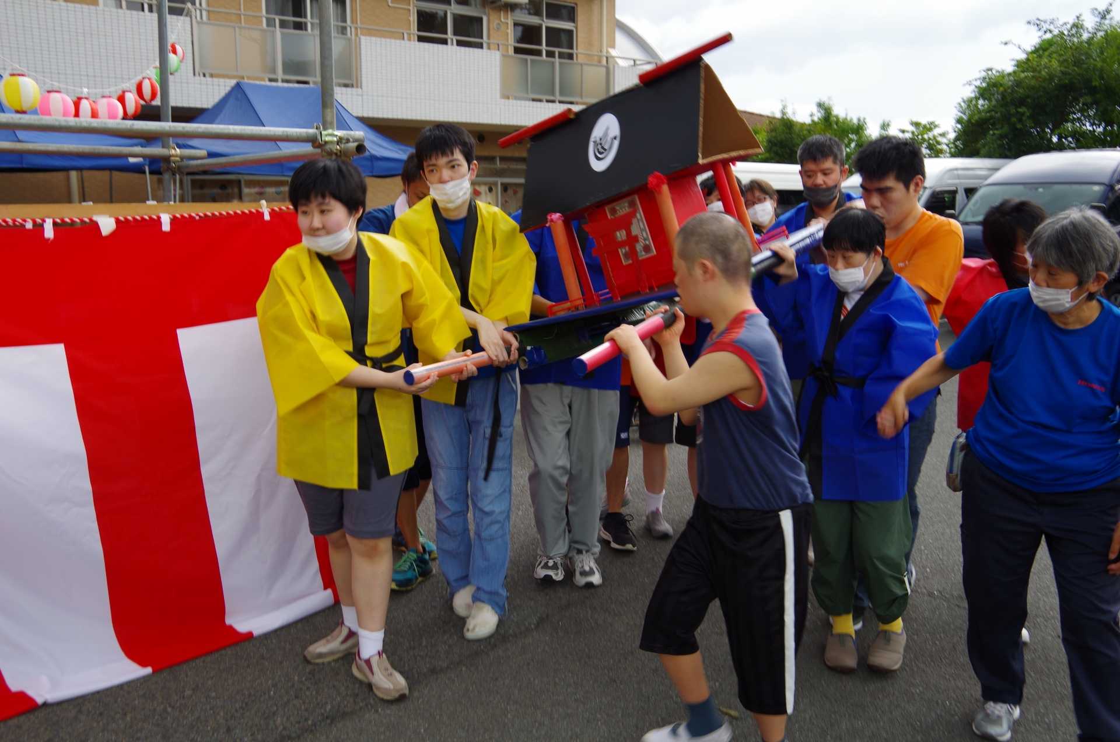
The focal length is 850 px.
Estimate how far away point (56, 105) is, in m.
8.352
